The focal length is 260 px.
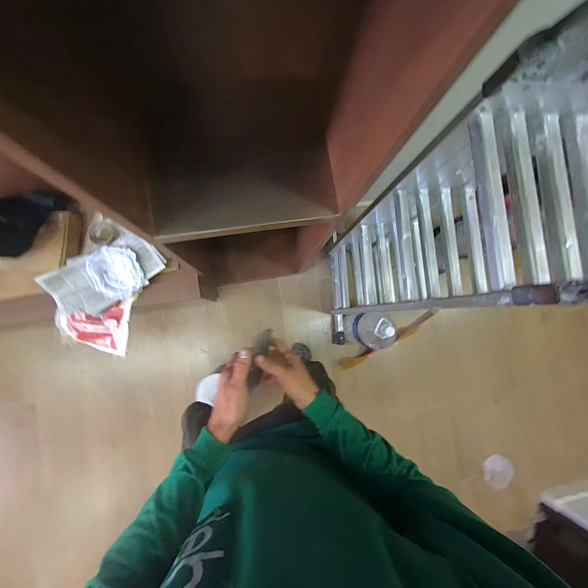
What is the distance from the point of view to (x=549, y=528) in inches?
63.08

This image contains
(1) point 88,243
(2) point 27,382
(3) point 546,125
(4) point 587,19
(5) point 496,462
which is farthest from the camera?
(5) point 496,462

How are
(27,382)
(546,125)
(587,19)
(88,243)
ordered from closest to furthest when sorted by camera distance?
(587,19) < (546,125) < (88,243) < (27,382)

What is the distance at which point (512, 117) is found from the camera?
0.448m

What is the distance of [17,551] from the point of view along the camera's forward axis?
121.7 cm

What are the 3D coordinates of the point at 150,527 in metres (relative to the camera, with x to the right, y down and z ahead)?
(-0.181, 0.294, 0.329)

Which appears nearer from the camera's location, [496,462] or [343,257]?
[343,257]

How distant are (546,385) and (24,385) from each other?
8.888 feet

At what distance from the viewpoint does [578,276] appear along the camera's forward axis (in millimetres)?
433

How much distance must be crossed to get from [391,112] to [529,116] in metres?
0.312

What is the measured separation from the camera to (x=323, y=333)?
139.5cm

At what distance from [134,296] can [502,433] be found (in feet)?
6.544

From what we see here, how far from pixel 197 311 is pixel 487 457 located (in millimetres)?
1770

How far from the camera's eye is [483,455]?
144.7 cm

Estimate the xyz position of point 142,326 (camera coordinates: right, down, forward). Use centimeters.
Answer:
(-75.2, 16.3, 128.9)

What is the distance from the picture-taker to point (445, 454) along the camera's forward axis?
1.435m

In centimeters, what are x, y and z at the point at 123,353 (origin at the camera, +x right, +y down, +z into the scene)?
(-68.6, 23.9, 105.0)

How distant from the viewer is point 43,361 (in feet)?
4.046

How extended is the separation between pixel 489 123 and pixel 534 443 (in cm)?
186.1

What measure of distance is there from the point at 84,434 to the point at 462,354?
2.049m

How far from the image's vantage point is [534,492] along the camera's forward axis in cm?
145.9

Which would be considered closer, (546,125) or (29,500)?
(546,125)

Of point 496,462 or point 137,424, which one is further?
point 496,462
